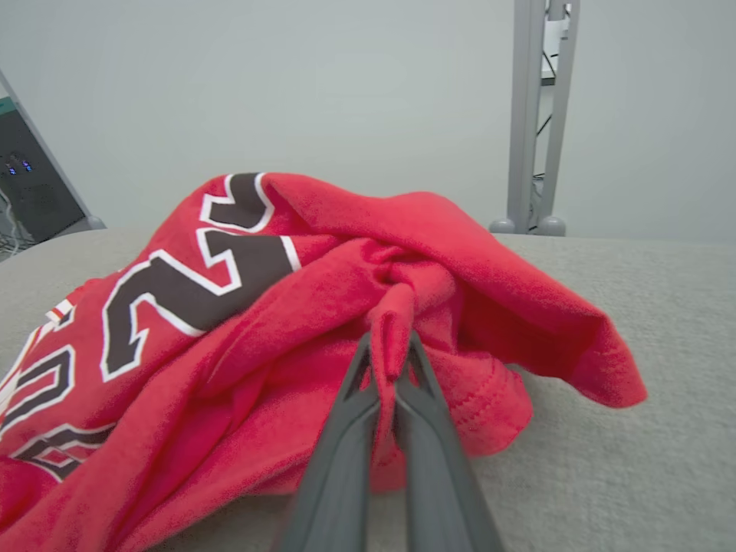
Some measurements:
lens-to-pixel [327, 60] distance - 0.552 m.
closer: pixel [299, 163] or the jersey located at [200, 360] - The jersey located at [200, 360].
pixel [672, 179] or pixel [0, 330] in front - Pixel [0, 330].
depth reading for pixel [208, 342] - 0.118 m.
